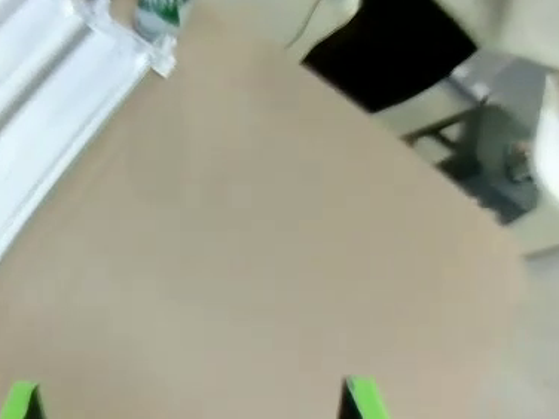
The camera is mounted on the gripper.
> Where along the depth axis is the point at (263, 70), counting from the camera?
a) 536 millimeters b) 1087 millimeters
a) 536 millimeters
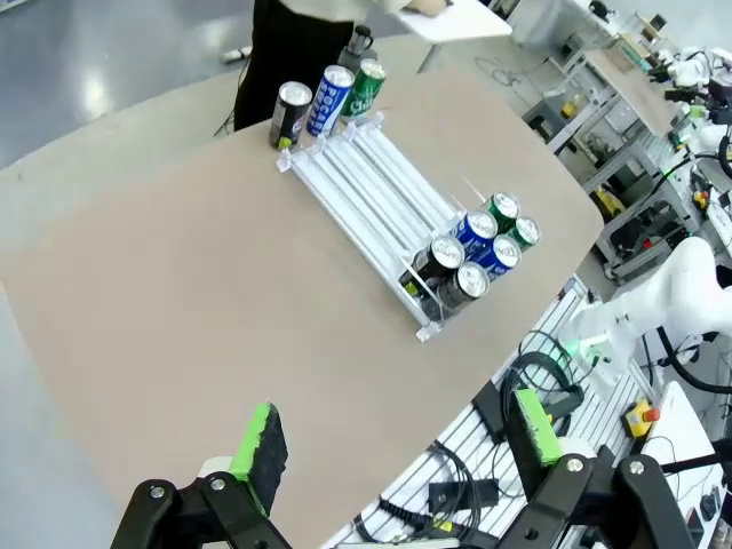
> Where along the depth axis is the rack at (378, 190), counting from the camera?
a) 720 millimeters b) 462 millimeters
a) 720 millimeters
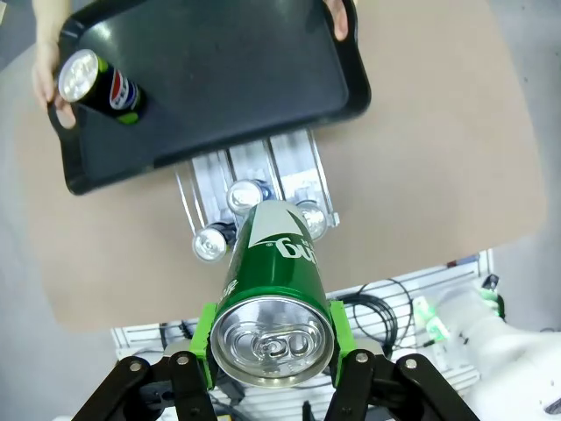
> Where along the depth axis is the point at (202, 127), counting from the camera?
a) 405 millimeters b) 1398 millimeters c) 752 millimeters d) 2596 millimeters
a) 405 millimeters
